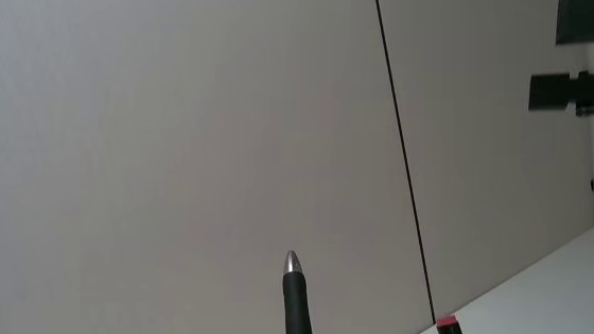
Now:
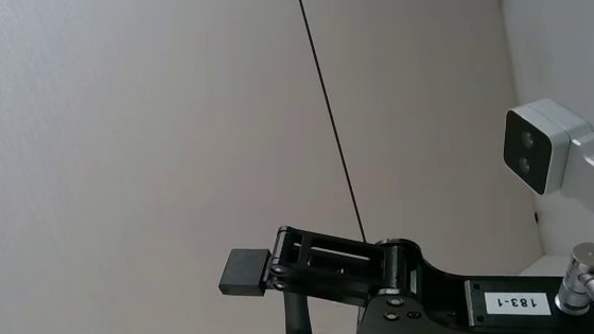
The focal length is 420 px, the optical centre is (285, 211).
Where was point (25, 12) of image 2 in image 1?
out of view
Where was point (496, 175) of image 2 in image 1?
[555, 134]
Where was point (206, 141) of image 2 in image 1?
[256, 68]
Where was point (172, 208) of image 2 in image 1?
[218, 135]
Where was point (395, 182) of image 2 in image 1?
[447, 131]
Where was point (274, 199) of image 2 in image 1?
[322, 136]
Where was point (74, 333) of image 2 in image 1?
[116, 253]
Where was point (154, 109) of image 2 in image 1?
[204, 28]
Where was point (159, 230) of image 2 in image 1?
[204, 157]
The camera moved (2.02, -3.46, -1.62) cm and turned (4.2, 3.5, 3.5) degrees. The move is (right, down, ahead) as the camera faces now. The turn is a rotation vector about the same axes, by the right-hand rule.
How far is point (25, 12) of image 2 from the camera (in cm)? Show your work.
Match in image 1: out of view, so can't triangulate
Depth: about 34.2 cm
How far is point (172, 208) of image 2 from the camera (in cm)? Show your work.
Match in image 1: (218, 135)
Lens distortion: small
Without the rotation = (218, 135) rotated by (-4.2, -3.5, -3.5) degrees = (189, 171)
Shift in y = 171 - 208 = -37 px
Pixels from centre = 171 - 211 = -40 px
Depth = (focal length * move down - pixels from centre * move ahead) / shift = (420 * (-3.46) - (-40) * (-1.62)) / (-37) = (-1453.2 - 64.8) / (-37) = -1518 / (-37) = 41.0 cm
